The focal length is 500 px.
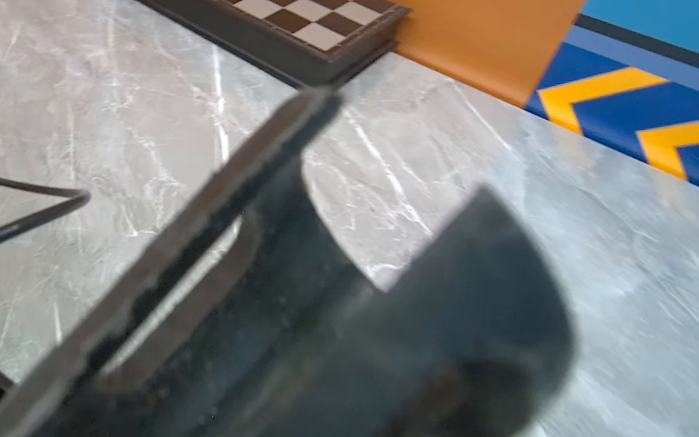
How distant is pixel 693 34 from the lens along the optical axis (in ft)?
1.610

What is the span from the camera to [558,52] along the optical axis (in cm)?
53.4

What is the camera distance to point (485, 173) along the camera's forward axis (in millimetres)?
449

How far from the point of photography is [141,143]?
0.356 meters

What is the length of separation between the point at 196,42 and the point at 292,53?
0.105 meters

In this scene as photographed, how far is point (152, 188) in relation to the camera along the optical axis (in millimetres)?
330

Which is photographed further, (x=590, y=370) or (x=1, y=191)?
(x=590, y=370)

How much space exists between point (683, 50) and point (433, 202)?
0.821 ft

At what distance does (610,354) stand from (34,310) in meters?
0.331

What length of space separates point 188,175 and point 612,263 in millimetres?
294

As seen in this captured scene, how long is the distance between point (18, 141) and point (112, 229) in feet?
0.369

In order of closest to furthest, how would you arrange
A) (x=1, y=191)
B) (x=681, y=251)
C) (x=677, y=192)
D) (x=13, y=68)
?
(x=1, y=191) < (x=13, y=68) < (x=681, y=251) < (x=677, y=192)

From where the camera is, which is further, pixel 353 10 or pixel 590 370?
pixel 353 10

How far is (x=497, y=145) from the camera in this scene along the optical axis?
480 millimetres

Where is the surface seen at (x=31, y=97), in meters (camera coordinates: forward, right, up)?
(0.353, -0.258, 0.092)

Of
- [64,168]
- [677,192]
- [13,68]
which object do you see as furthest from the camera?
[677,192]

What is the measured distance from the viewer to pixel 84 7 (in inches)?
18.28

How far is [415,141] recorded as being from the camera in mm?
454

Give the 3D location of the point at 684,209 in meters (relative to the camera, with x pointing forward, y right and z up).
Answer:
(0.485, 0.241, 0.011)

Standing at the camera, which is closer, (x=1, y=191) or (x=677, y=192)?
(x=1, y=191)

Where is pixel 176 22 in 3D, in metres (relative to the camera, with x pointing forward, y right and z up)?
(0.488, -0.178, 0.192)

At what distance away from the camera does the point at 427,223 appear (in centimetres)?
39.0

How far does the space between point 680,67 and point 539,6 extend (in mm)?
113
